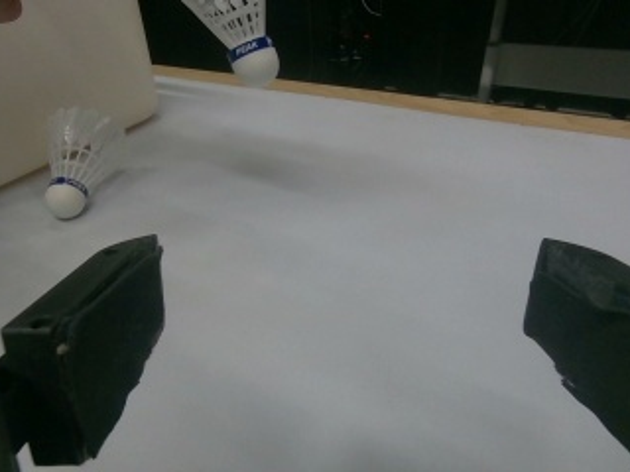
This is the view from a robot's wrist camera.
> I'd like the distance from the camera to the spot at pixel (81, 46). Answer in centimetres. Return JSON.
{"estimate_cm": 34.7}
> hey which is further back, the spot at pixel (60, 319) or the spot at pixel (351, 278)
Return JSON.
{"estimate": "spot at pixel (351, 278)"}
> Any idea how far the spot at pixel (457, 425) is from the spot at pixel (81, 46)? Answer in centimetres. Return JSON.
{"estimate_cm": 38.6}
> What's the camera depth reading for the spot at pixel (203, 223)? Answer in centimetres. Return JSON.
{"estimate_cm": 28.8}
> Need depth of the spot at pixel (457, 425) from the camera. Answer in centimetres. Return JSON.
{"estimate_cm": 17.1}
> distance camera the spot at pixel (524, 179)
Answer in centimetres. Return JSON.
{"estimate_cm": 31.8}
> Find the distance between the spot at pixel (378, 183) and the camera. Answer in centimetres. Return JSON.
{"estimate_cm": 32.1}
